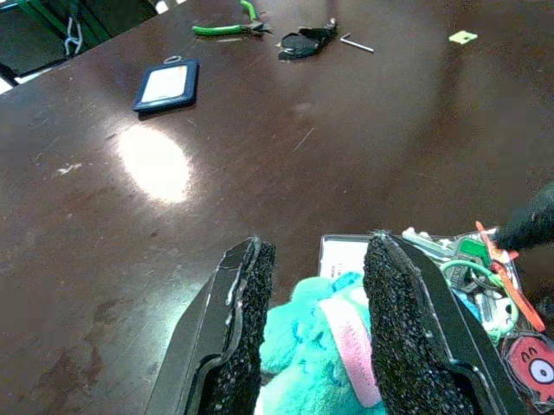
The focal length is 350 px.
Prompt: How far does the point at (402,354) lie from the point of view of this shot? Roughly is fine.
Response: 8 centimeters.

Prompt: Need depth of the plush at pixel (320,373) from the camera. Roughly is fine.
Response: 13 centimeters.

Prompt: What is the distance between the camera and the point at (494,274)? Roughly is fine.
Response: 18 centimeters.

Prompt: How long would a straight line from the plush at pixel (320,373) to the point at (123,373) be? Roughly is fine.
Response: 12 centimeters.

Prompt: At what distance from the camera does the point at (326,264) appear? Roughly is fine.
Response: 22 centimeters.

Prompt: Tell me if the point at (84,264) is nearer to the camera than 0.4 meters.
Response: Yes.

